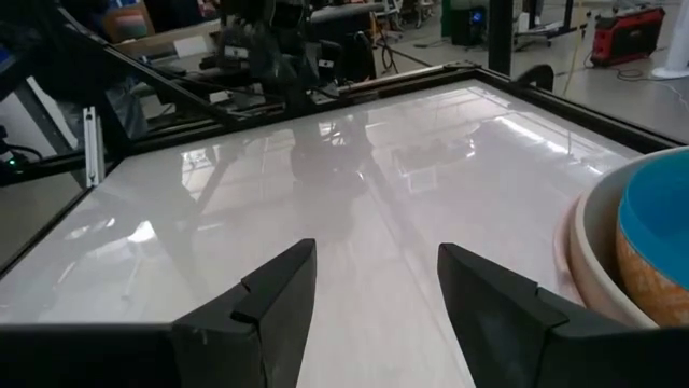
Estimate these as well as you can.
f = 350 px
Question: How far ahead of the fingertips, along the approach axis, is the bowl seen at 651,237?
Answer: Approx. 32 mm.

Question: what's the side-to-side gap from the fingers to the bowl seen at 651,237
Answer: 116 mm to the right to line up with the bowl seen at 651,237.

